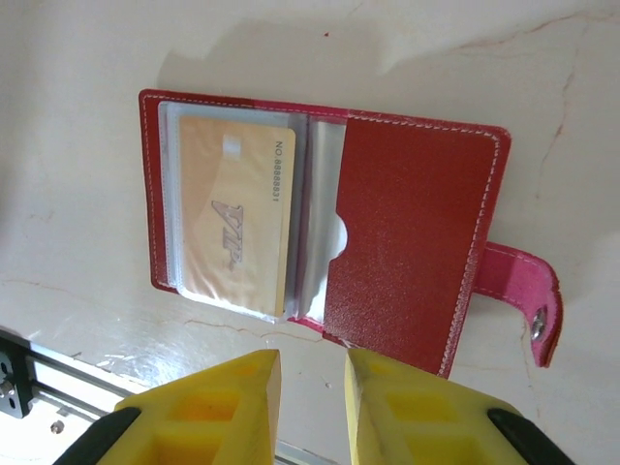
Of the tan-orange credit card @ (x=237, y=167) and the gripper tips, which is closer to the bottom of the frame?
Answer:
the gripper tips
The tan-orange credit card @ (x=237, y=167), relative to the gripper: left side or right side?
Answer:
left
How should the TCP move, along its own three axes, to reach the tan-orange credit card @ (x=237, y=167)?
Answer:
left by 3.2 cm, up by 2.5 cm and forward by 8.7 cm
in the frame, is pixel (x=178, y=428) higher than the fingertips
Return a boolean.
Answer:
false
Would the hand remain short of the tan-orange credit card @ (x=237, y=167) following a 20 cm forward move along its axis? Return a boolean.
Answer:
false
